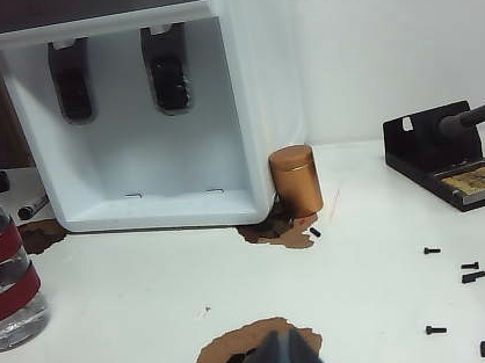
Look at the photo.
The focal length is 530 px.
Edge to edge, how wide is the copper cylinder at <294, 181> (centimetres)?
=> Just about 4.7 centimetres.
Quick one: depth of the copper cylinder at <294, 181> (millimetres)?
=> It's about 551 millimetres away.
